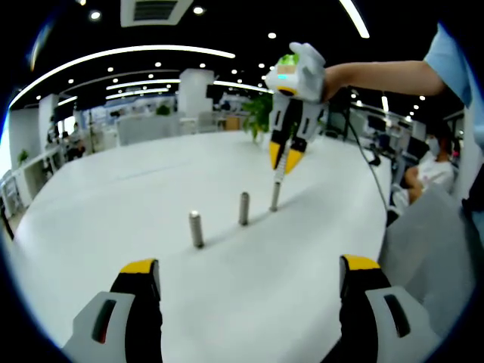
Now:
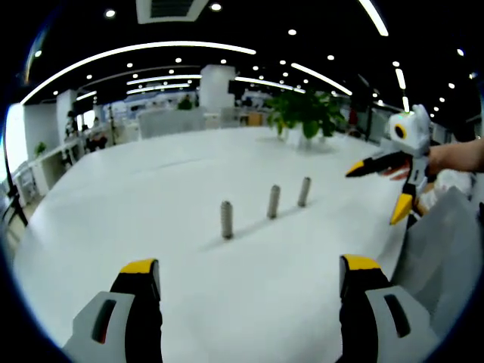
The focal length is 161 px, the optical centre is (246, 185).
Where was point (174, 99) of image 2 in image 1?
[153, 104]
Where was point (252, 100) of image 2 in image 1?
[230, 104]
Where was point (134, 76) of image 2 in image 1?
[115, 80]
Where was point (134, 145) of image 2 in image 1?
[113, 152]
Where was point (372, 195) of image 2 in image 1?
[349, 195]
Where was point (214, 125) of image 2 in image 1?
[192, 130]
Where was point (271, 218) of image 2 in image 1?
[243, 225]
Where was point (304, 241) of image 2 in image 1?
[277, 246]
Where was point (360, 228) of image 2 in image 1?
[336, 229]
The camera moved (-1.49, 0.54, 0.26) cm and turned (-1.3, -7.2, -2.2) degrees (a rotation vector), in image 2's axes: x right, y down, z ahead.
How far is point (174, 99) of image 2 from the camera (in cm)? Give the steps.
In image 1: (153, 104)
Lens distortion: too large to triangulate
Depth by eye ≈ 455.1 cm
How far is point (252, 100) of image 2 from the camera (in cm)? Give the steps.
In image 1: (230, 104)
Lens distortion: too large to triangulate
Depth by eye ≈ 497.1 cm
